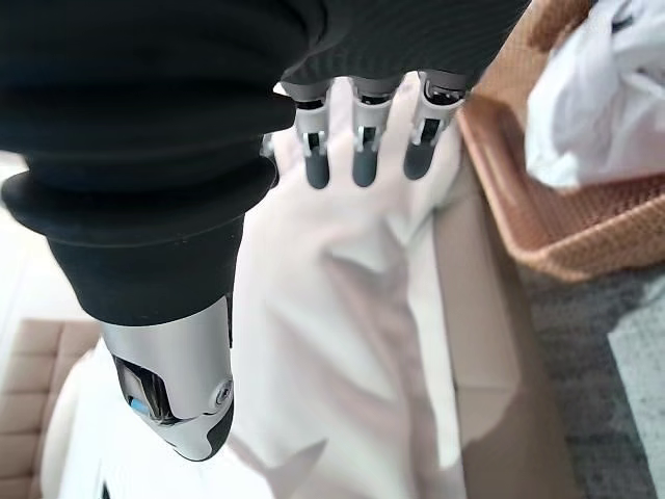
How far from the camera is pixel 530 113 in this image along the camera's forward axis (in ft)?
1.251

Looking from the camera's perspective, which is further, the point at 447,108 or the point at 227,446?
the point at 227,446

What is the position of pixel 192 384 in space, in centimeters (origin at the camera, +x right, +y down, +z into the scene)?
(-2.7, 2.5, 7.0)

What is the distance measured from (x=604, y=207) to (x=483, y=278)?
14.4cm

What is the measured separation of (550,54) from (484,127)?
100 mm

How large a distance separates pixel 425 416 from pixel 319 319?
0.505 ft

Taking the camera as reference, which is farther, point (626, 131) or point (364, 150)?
point (626, 131)

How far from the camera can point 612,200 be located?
1.152 ft

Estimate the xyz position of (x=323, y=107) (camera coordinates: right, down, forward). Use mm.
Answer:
(2, -66, 139)

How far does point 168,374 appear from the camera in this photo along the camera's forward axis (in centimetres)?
6.6

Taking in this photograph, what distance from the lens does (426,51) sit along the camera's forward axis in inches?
3.45

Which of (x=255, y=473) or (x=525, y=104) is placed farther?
(x=525, y=104)

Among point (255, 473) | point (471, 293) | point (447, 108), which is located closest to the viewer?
point (447, 108)

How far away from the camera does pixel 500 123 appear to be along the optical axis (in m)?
0.452

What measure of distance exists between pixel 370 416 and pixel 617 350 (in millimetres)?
356

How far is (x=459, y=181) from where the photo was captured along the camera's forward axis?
42.2cm

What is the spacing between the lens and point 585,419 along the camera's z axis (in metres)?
0.438

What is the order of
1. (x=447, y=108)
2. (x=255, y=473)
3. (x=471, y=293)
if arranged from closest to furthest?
1. (x=447, y=108)
2. (x=255, y=473)
3. (x=471, y=293)

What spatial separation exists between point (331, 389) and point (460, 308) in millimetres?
171

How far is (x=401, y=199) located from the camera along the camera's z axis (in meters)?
0.403

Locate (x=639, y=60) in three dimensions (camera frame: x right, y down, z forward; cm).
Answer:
(29.2, -18.6, 29.5)

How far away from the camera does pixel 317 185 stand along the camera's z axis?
180 mm

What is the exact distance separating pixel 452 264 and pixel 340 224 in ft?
0.468
